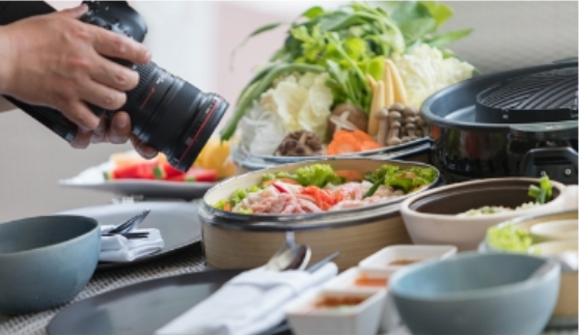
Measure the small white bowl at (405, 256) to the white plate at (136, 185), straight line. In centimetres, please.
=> approximately 81.4 cm
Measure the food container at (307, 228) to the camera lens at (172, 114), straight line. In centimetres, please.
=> approximately 19.5 cm
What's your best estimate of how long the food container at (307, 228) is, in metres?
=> approximately 0.226 m
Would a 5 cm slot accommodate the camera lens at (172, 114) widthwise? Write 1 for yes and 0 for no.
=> 0
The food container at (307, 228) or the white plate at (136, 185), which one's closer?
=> the food container
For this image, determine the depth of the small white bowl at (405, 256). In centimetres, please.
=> approximately 117.8 cm
